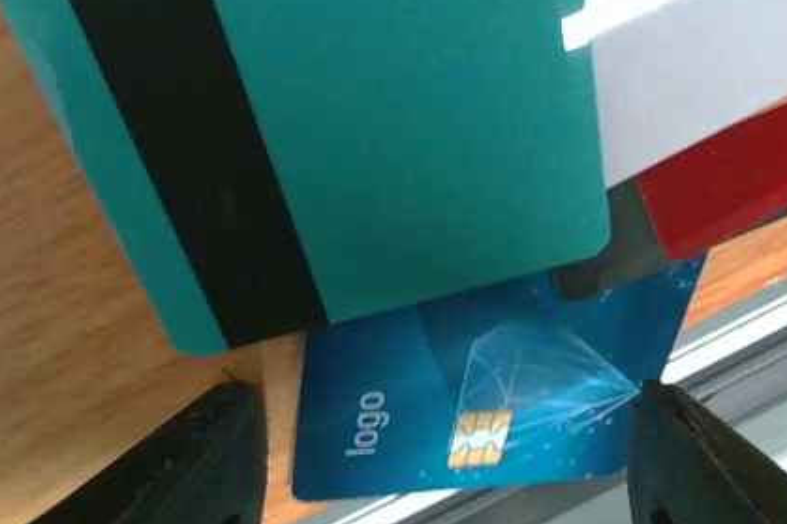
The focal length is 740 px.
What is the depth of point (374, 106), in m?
0.078
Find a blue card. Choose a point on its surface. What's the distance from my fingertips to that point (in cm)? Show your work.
Where the fingertips would meet: at (446, 424), depth ≈ 9.5 cm
Blue card: at (504, 384), depth ≈ 10.2 cm
Ahead = object depth - fingertip depth = 10.2 - 9.5 = 0.7 cm
Right of the fingertips ≈ 0.8 cm
Down from the fingertips ≈ -0.3 cm
Straight-line distance = √(ahead² + right² + down²) = √(0.7² + 0.8² + (-0.3)²) = 1.1 cm
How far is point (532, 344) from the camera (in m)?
0.100
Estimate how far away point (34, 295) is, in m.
0.080
